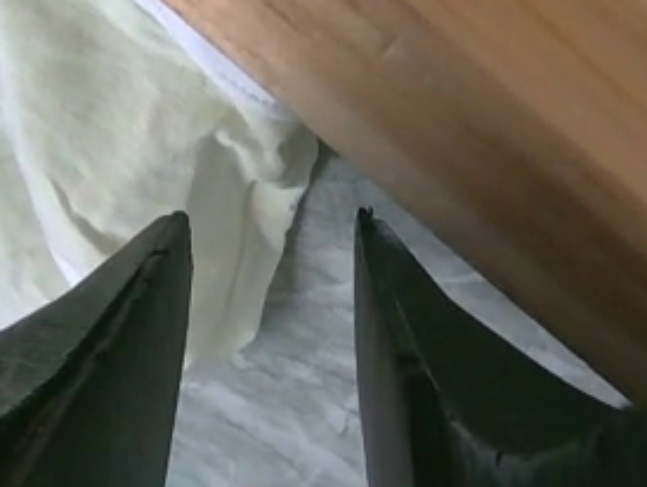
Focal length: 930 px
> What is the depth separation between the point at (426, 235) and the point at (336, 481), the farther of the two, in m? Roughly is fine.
0.08 m
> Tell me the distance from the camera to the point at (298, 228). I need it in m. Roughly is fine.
0.18 m
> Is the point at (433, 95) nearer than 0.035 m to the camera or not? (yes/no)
no
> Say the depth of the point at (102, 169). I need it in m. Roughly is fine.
0.17 m
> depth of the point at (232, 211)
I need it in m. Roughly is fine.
0.17 m
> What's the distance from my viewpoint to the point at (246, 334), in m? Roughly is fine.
0.20 m
